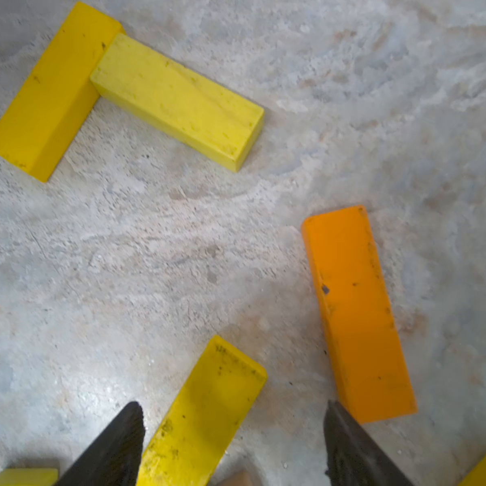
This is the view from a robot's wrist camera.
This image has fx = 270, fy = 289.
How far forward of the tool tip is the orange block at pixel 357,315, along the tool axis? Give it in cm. 4 cm
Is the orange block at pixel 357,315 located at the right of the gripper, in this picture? yes
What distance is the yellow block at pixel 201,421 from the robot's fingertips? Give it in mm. 33 mm
